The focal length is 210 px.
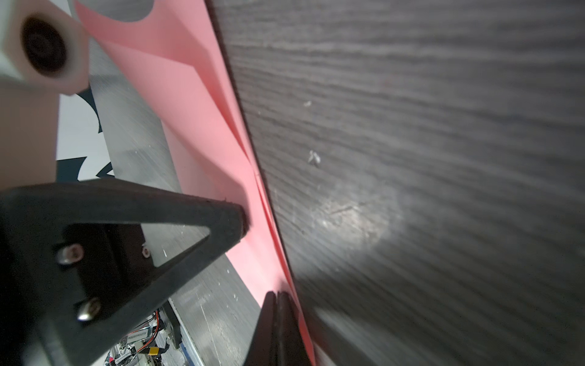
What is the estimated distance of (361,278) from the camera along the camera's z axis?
0.063 meters

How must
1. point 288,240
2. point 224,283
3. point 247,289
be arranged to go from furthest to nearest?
1. point 224,283
2. point 247,289
3. point 288,240

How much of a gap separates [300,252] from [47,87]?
4.82 inches

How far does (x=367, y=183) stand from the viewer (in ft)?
0.177

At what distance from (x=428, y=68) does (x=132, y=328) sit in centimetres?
12.7

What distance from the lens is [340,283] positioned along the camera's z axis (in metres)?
0.069

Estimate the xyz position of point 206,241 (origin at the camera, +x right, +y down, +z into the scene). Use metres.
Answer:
(-0.033, 0.024, 0.092)

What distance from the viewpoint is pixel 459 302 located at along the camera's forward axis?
46mm

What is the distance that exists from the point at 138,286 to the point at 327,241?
87mm

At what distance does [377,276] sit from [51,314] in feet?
0.364

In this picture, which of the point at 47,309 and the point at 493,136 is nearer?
the point at 493,136

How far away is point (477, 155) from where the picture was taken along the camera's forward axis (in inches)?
1.49

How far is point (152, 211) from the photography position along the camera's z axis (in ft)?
0.269

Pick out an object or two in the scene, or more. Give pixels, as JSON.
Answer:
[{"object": "paper", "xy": [202, 127]}]

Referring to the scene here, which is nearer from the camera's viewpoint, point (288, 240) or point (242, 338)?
point (288, 240)

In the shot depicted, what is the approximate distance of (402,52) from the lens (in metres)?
0.042

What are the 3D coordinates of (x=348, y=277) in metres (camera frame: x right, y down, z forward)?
(0.022, 0.028, 0.066)

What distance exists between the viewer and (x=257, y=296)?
11.2cm
